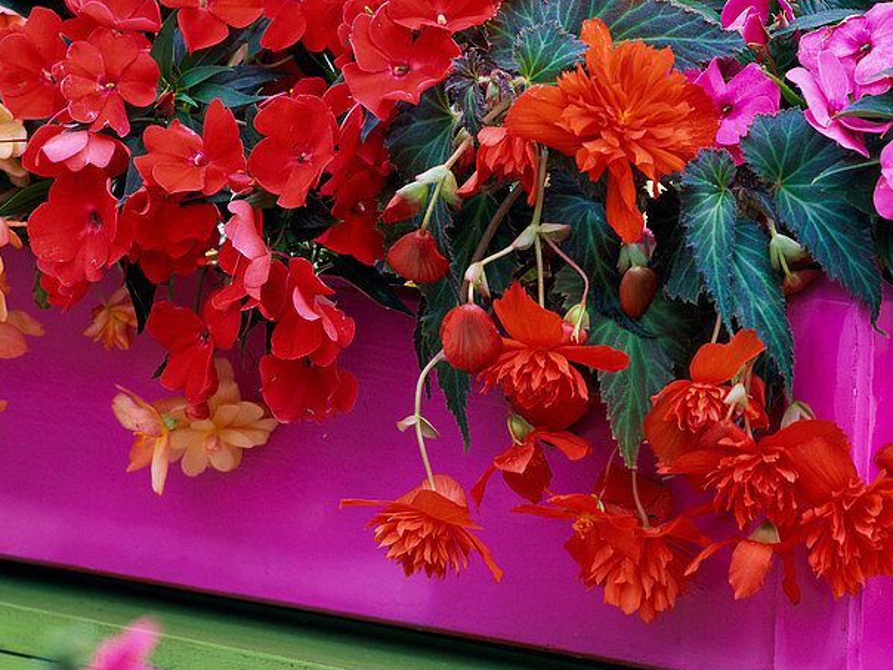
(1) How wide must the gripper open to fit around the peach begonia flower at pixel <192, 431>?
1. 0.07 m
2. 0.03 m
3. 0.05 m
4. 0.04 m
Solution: 1.
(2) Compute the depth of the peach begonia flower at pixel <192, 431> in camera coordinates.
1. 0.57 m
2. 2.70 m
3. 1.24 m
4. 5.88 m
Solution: 3.
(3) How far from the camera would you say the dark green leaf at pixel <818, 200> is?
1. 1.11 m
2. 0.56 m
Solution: 1.
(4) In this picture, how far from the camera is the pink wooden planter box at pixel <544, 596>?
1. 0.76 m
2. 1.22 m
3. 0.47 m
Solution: 2.
